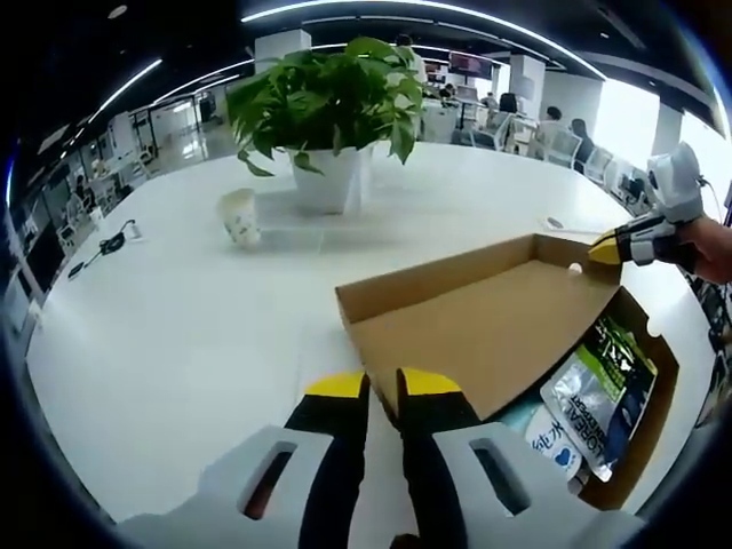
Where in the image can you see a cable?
(111,243)

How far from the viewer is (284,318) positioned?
26.3 centimetres

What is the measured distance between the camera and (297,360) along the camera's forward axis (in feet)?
0.737

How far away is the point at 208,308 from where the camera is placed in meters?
0.266

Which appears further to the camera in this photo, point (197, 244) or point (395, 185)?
point (395, 185)

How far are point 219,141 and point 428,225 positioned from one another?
5207 millimetres

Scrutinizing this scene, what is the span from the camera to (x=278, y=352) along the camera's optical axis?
0.230 meters

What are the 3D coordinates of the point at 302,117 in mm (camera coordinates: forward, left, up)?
(255, 93, 187)

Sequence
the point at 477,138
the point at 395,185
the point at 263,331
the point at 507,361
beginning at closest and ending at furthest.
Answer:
the point at 507,361 → the point at 263,331 → the point at 395,185 → the point at 477,138

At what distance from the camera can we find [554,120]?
2179 millimetres

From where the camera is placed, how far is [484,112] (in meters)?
2.336

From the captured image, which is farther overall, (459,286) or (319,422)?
(459,286)

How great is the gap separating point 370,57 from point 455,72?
10.902 ft

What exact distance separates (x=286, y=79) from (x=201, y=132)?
6.022m

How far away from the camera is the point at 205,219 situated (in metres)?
0.442

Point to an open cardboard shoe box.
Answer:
(654, 395)

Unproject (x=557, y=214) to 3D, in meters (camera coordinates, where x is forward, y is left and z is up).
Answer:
(0.477, -0.456, 0.129)

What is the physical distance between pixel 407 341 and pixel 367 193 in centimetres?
36.0

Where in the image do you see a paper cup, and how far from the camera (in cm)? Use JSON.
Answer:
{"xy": [240, 215], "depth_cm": 32.3}

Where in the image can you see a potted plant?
(326,109)

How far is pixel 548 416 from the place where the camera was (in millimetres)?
119
